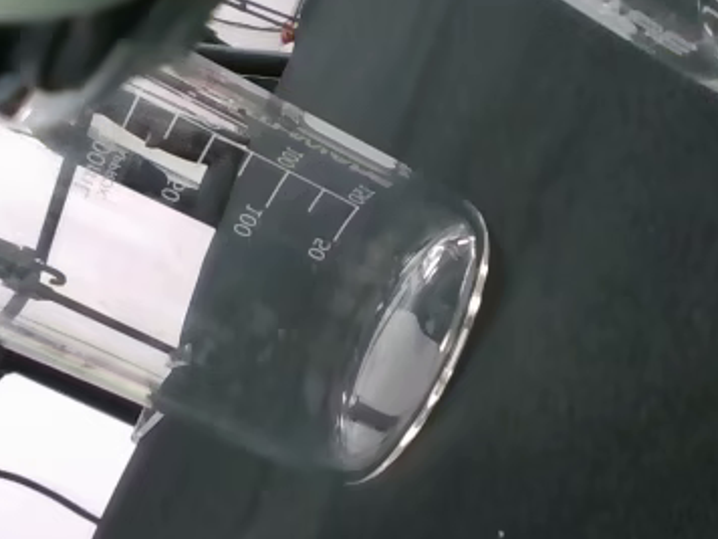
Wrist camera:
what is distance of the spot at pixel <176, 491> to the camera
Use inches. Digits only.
15.8
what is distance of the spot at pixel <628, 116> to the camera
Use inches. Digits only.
7.8
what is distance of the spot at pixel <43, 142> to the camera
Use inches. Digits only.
8.1
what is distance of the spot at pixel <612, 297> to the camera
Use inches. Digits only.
6.8
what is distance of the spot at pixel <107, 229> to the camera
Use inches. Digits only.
8.3
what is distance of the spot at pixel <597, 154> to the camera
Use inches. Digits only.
8.0
